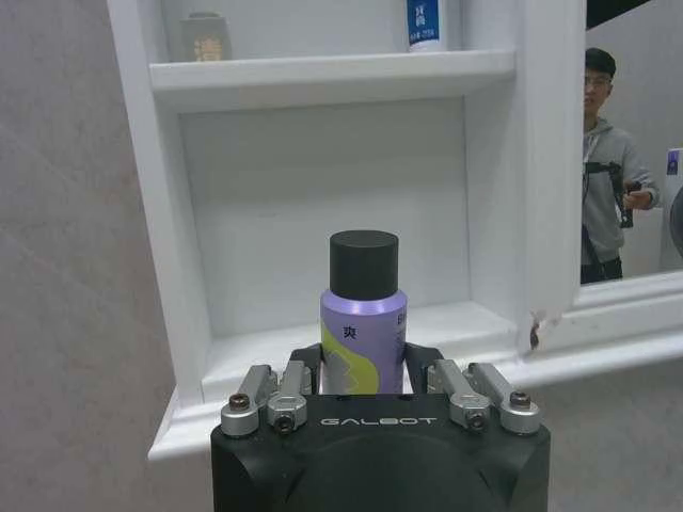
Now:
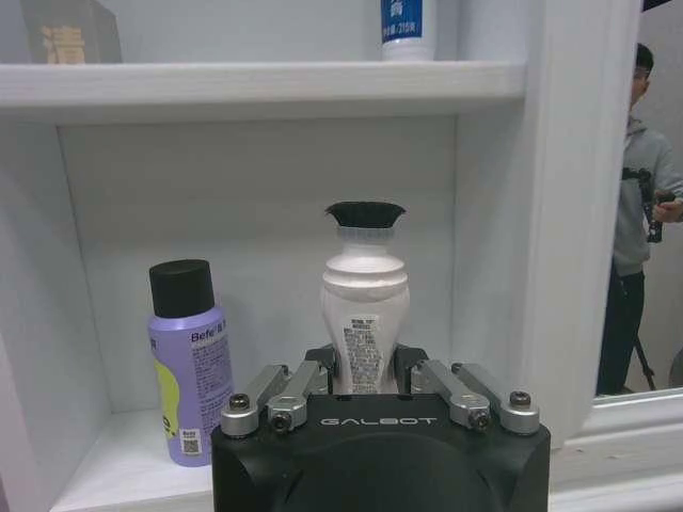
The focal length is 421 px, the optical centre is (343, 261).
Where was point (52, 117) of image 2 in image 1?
[199, 100]
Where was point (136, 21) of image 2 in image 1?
[237, 37]
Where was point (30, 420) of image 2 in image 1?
[190, 311]
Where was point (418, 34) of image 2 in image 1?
[436, 37]
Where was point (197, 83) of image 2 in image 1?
[305, 71]
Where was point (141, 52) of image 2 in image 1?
[240, 59]
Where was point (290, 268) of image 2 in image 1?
[346, 217]
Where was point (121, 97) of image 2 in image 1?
[257, 81]
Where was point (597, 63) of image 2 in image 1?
[560, 48]
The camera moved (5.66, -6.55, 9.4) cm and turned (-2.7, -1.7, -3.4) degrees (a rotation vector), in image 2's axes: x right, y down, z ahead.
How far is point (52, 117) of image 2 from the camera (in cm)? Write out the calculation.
Match in image 1: (199, 100)
Lens distortion: small
Without the rotation = (199, 100) rotated by (2.7, 1.7, 3.4) degrees = (221, 70)
Parallax in x = 221 - 52 = 169 px
Pixels from centre = 221 - 343 = -122 px
Depth = (focal length × move right - pixels from centre × move ahead) / parallax = (421 × 5.66 - (-122) × 9.4) / 169 = (2382.86 - (-1146.8)) / 169 = 3529.66 / 169 = 20.9 cm
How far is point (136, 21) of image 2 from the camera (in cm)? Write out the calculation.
Match in image 1: (237, 37)
Lens distortion: small
Without the rotation = (237, 37) rotated by (2.7, 1.7, 3.4) degrees = (262, 7)
Parallax in x = 262 - 136 = 126 px
Pixels from centre = 262 - 343 = -81 px
Depth = (focal length × move right - pixels from centre × move ahead) / parallax = (421 × 5.66 - (-81) × 9.4) / 126 = (2382.86 - (-761.4)) / 126 = 3144.26 / 126 = 25.0 cm
